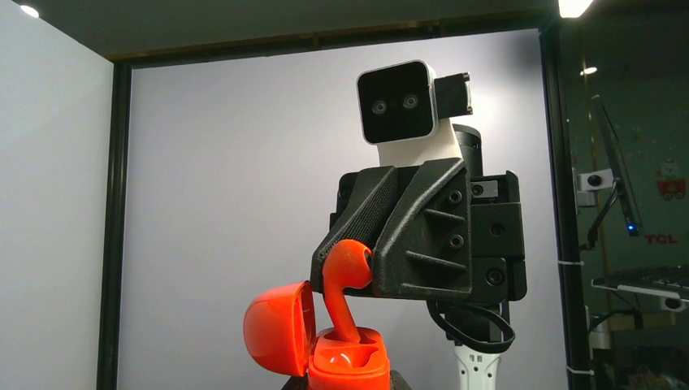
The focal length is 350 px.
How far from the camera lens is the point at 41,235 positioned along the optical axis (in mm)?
691

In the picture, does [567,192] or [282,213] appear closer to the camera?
[567,192]

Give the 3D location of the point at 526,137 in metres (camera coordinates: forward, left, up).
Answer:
(0.751, -0.383, 0.128)

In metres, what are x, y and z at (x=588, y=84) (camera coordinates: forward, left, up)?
(2.507, -1.728, 0.814)

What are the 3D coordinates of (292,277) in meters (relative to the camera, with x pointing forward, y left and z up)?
(0.798, 0.123, -0.180)

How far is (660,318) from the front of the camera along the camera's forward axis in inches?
27.96

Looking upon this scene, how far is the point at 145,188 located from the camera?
87.9cm

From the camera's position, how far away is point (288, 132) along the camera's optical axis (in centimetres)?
83.8

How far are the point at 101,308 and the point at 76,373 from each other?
139 mm

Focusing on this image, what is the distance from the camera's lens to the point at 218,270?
0.825 m

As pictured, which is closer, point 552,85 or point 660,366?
point 552,85

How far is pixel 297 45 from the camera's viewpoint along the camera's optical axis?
168.4cm

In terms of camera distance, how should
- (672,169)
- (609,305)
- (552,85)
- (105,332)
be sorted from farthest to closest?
(672,169)
(105,332)
(552,85)
(609,305)

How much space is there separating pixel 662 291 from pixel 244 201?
0.811m

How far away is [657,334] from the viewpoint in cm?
239.7

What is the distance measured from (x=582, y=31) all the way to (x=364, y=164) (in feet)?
8.880

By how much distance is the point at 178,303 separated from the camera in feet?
2.724

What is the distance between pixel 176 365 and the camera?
0.811 meters

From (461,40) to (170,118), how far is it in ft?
2.404

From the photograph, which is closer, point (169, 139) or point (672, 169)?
point (169, 139)

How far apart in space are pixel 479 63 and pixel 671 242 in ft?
7.670

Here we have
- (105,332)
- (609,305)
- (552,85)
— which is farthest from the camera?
(105,332)

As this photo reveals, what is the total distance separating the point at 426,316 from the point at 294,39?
1445 mm
